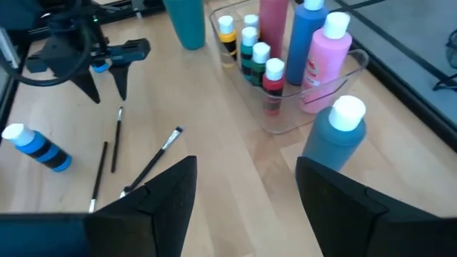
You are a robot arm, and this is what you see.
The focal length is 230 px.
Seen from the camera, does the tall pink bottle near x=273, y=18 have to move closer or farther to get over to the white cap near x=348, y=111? closer
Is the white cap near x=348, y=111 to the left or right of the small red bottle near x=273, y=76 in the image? right
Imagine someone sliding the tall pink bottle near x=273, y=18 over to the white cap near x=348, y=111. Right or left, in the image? right
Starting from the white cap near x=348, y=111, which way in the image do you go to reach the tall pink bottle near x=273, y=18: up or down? up
